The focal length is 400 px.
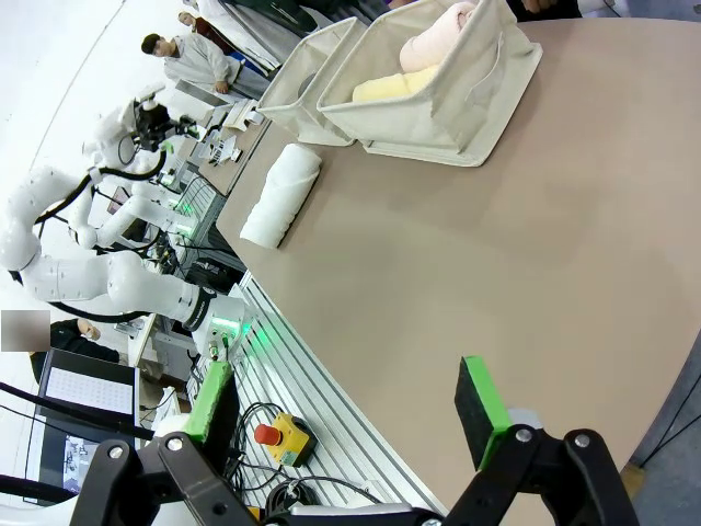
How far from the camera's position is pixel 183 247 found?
207.9cm

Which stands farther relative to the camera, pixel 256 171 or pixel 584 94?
pixel 256 171

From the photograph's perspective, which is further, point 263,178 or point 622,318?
point 263,178

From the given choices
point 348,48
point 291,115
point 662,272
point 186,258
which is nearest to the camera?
point 662,272

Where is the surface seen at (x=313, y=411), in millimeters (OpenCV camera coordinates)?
(-74, 275, 741)

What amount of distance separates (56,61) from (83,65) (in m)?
0.343

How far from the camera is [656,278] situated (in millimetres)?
258

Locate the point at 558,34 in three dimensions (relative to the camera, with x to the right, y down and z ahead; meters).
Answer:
(0.287, -0.329, 0.427)

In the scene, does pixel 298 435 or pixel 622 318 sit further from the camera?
pixel 298 435

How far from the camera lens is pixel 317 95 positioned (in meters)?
0.634

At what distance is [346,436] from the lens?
65.1cm

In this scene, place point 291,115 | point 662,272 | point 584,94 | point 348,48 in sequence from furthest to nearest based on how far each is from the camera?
point 291,115 → point 348,48 → point 584,94 → point 662,272

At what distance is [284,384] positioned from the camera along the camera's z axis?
0.849 meters

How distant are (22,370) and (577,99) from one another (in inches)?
188.40

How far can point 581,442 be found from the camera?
0.272 feet

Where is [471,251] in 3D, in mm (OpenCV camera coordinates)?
(132, -22, 421)

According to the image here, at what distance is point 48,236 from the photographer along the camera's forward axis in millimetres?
3179

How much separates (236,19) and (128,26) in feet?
9.089

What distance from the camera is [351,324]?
1.716 feet

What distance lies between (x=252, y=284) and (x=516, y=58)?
947 mm

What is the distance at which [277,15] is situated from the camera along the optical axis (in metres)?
1.754

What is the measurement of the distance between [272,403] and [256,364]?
0.483 feet

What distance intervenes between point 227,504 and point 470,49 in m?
0.453
